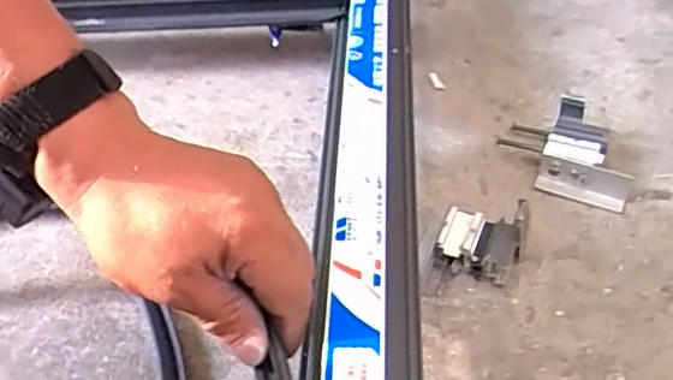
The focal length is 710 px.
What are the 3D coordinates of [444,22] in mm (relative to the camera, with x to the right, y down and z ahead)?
(115, -179, 762)

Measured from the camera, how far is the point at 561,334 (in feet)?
1.488

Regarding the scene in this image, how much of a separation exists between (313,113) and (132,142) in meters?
0.330

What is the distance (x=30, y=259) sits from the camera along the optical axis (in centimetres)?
55.1

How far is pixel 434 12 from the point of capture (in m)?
0.782

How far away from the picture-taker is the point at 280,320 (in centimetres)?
34.0

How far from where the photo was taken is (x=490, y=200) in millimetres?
549

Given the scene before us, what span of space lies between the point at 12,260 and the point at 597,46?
54.3cm

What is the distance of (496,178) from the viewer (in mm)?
566

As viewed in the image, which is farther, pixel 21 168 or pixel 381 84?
pixel 381 84

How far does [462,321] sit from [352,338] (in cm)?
15.2

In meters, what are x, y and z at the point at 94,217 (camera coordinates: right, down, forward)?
(-0.111, 0.012, 0.326)

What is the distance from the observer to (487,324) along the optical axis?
1.537ft

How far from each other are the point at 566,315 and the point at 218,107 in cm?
38.5

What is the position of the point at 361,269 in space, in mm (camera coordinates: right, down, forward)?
(13, 42, 374)

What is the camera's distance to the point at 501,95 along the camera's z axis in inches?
25.39

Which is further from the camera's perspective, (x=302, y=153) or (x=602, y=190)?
(x=302, y=153)

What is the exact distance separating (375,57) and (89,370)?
29.2 cm

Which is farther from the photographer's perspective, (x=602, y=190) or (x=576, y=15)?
(x=576, y=15)

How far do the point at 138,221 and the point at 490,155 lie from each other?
13.34 inches

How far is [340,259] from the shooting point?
383 mm

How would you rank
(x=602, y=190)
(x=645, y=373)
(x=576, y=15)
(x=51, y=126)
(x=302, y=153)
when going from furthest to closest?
1. (x=576, y=15)
2. (x=302, y=153)
3. (x=602, y=190)
4. (x=645, y=373)
5. (x=51, y=126)

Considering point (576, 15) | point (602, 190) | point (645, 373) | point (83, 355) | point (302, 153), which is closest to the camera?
point (645, 373)
